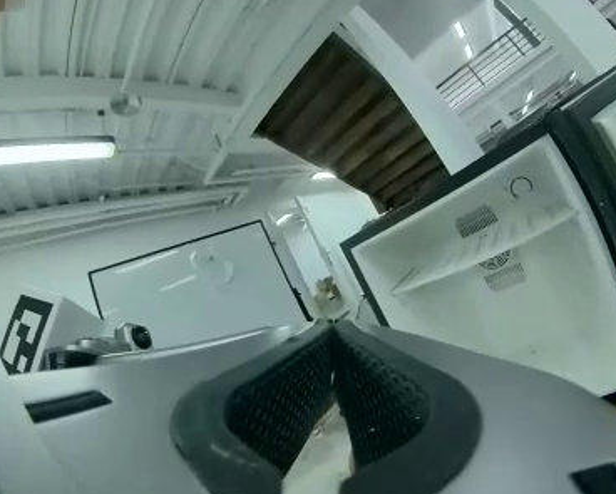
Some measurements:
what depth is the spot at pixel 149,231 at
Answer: That's 282 cm.
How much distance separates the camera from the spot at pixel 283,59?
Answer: I'd say 156 cm.
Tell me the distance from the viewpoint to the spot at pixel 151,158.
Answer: Estimated at 235 cm.
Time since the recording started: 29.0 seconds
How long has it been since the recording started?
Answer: It has been 29.0 seconds since the recording started.
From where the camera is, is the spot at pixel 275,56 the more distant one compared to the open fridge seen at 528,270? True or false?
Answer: true
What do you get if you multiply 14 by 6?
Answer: 84
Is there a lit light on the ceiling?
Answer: Yes, there is a lit light on the ceiling.
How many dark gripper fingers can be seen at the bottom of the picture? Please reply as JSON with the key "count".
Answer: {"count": 2}
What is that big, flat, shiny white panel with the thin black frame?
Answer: A whiteboard
